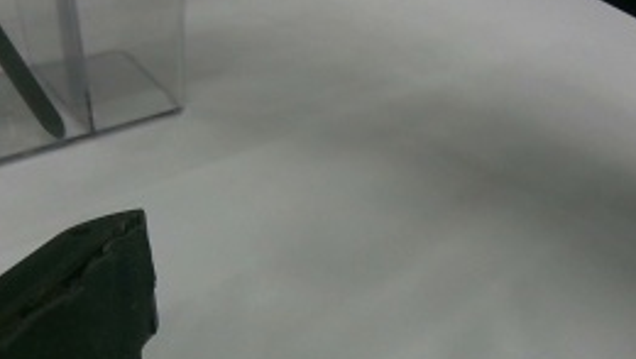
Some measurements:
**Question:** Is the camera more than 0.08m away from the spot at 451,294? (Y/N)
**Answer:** Y

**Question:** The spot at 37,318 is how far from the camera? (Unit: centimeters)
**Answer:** Approx. 6.2cm

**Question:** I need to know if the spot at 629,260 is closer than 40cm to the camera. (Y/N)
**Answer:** Y

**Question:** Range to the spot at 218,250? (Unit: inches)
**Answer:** Approx. 7.4in

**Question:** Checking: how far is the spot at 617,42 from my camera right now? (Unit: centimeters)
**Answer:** Approx. 41.2cm

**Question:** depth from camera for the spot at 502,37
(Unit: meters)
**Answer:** Approx. 0.376m

